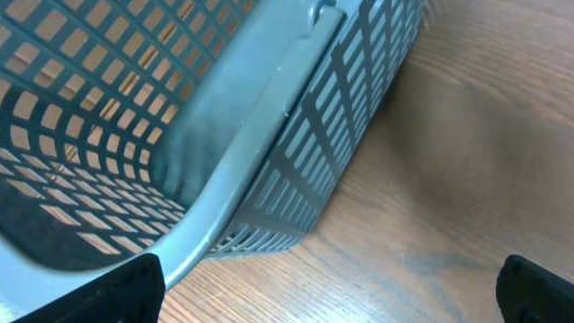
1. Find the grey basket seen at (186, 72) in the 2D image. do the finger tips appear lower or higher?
In the 2D image, the finger tips appear lower than the grey basket seen at (186, 72).
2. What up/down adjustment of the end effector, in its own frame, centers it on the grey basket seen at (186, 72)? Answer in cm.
It's 3.4 cm down in the gripper's frame.
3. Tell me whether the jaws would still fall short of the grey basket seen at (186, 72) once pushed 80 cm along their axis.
No
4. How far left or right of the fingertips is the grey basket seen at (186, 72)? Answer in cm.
Close to 17.8 cm left.
